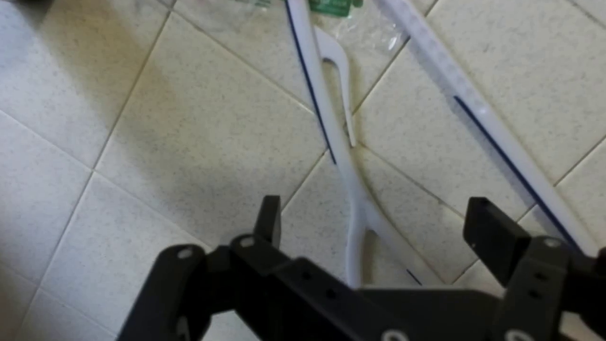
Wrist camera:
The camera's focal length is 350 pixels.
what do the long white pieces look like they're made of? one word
Plastic

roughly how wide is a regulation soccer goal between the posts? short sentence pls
A regulation soccer goal is about 7.32 m wide between the posts.

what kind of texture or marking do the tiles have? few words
Fine speckles

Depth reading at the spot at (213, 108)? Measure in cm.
19.5 cm

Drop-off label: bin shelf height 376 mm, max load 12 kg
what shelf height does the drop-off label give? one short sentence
The label gives a shelf height of 376 mm.

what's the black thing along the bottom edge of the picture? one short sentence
It's the black gripper with its two fingers.

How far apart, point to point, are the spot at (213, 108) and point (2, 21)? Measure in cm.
13.0 cm

